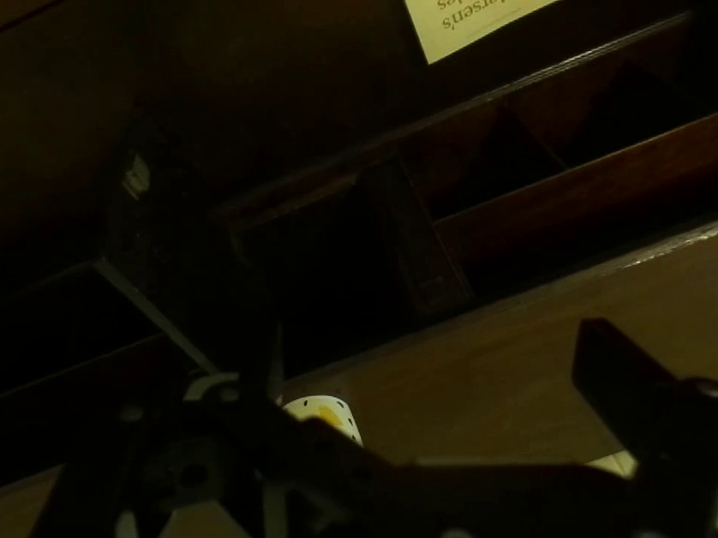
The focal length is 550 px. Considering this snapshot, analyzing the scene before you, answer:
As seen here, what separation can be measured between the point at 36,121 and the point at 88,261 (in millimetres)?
163

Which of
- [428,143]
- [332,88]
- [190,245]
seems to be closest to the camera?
[190,245]

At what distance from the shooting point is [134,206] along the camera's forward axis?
38.1cm

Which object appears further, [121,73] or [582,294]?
[121,73]

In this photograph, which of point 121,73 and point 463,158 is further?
point 463,158

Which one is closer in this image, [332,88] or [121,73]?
[121,73]

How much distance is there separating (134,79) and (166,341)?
23.4cm

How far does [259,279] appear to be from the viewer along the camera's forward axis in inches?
24.04

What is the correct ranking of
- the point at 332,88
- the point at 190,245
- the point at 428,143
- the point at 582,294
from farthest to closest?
1. the point at 428,143
2. the point at 332,88
3. the point at 190,245
4. the point at 582,294

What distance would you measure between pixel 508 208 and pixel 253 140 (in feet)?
0.816

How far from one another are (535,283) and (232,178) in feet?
1.053

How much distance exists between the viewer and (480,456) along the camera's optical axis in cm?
50.9

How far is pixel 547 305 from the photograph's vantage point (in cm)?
38.3

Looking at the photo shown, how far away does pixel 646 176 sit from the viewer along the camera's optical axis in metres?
0.478

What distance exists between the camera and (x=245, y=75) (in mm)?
489

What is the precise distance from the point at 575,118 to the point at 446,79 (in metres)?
0.152

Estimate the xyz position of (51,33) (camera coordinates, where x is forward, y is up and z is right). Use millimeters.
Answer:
(434, 192, -250)

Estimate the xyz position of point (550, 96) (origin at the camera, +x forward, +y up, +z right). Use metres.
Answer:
(0.560, 0.172, 0.189)

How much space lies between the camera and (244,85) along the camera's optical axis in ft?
1.623

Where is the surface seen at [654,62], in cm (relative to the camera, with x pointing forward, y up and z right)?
(55.6, 20.3, 28.8)

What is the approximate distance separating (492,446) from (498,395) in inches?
3.17

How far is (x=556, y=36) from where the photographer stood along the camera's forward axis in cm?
52.6

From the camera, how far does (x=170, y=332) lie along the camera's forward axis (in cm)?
35.7
